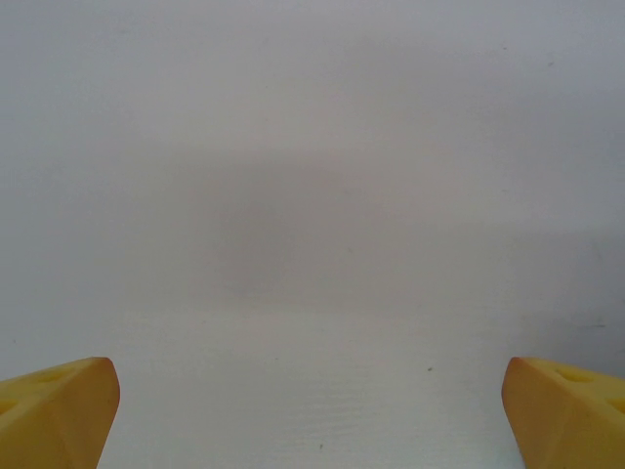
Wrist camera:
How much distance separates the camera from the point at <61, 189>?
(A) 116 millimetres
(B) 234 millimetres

(B) 234 millimetres

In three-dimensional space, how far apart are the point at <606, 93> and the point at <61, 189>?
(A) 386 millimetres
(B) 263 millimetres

(A) 386 millimetres

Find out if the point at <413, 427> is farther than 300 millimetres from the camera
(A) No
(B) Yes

(A) No

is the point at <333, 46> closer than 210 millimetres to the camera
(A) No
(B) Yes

(A) No

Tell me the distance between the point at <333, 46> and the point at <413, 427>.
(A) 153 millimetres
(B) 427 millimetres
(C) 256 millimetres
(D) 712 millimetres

(C) 256 millimetres

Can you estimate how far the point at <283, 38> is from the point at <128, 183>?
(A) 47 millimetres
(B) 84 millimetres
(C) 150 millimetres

(C) 150 millimetres

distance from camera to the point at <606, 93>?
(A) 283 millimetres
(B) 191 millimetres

(A) 283 millimetres

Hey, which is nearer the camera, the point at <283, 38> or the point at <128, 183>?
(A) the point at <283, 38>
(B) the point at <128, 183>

(B) the point at <128, 183>

